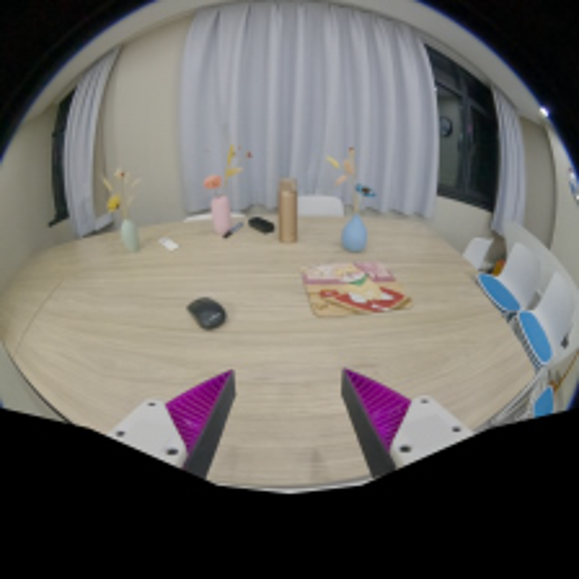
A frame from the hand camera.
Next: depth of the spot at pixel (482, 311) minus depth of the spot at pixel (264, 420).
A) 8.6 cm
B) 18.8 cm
B)
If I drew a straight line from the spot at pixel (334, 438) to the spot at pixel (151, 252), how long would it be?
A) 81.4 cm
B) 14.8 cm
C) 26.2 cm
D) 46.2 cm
A)
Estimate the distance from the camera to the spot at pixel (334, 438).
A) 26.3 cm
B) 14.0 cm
A)
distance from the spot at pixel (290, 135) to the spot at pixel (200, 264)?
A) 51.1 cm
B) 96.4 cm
B)
